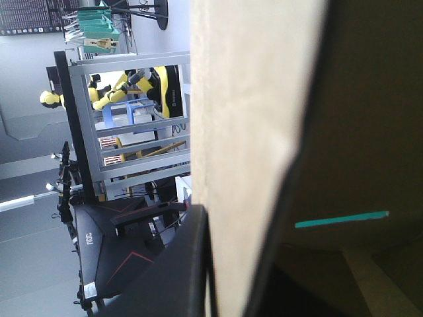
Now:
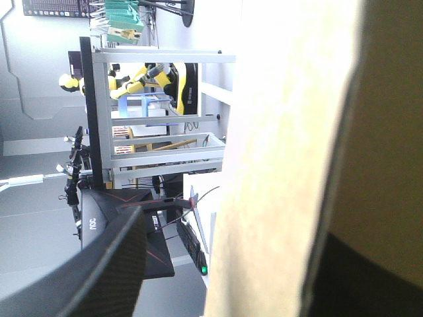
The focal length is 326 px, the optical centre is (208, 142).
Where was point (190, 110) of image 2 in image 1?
[176, 112]
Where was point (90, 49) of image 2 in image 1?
[66, 62]
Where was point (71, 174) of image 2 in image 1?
[61, 191]
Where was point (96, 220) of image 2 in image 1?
[92, 234]
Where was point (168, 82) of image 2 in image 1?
[151, 87]
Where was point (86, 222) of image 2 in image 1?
[82, 238]
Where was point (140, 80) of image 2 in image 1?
[121, 88]
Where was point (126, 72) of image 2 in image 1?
[107, 82]
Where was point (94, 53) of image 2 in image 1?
[70, 67]
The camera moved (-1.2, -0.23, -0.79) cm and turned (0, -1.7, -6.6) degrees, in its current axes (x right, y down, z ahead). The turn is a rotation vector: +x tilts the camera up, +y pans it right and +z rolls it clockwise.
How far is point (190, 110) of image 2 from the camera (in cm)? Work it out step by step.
Same point in image 1: (176, 112)
Lens distortion: small
With the camera's turn undone = (176, 112) rotated by (0, 1.7, 6.6) degrees = (189, 109)
Parallax in x = 189 − 190 = -1 px, too small to triangulate
Depth by eye ≈ 352.5 cm
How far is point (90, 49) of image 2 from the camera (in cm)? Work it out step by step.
Same point in image 1: (66, 62)
Lens distortion: small
With the camera's turn undone = (66, 62) rotated by (0, 1.7, 6.6) degrees = (87, 48)
Parallax in x = 87 − 90 = -3 px, too small to triangulate
Depth by eye ≈ 166.2 cm
